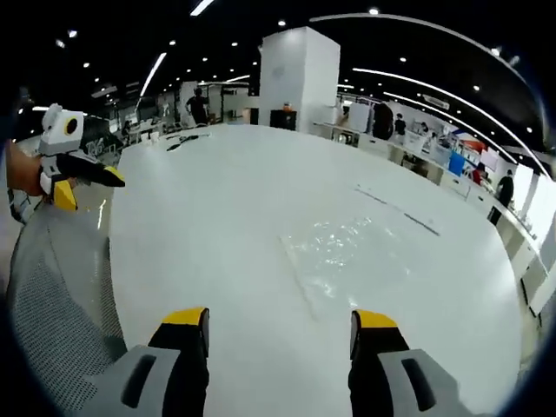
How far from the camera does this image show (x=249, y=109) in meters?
3.227

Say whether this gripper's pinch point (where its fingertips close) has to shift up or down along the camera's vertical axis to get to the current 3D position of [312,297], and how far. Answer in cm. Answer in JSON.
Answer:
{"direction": "down", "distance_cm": 3.2}

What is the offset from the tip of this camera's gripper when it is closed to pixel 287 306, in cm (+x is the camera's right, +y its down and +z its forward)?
(-0.1, 3.8, 6.4)

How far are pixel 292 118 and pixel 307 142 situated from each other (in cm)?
192.3

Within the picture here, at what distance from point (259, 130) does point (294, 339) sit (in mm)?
1317

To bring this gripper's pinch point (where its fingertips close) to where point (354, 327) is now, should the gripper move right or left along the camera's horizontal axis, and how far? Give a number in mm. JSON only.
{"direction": "right", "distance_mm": 32}

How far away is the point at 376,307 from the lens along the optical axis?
0.189 meters

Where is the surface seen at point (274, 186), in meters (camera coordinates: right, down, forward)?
(-0.012, -0.088, 0.431)

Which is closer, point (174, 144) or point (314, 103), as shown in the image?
point (174, 144)

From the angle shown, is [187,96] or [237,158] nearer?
[237,158]

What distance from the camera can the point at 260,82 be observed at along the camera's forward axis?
269.6cm

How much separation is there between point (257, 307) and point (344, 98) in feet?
21.090

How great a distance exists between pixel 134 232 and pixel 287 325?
0.305m

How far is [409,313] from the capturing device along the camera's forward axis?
17.6 cm

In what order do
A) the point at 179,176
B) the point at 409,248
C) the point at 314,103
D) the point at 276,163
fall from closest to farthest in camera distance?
1. the point at 409,248
2. the point at 179,176
3. the point at 276,163
4. the point at 314,103

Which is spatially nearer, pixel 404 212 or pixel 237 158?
pixel 404 212

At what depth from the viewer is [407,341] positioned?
5.66 inches

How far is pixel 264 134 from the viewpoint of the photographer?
105.4cm

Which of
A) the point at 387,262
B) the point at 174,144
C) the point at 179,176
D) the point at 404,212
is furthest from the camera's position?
the point at 174,144

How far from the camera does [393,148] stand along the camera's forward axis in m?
2.037

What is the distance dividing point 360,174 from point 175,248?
585mm

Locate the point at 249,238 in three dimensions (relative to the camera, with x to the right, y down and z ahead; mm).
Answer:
(-45, 23, 279)

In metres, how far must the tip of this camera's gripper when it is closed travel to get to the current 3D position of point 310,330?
0.073

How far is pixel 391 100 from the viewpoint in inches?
168.67

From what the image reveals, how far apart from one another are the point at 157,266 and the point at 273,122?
2.904 metres

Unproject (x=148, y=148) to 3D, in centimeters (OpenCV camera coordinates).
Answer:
(-78.3, -44.8, 83.1)

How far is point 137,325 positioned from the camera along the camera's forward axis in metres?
0.137
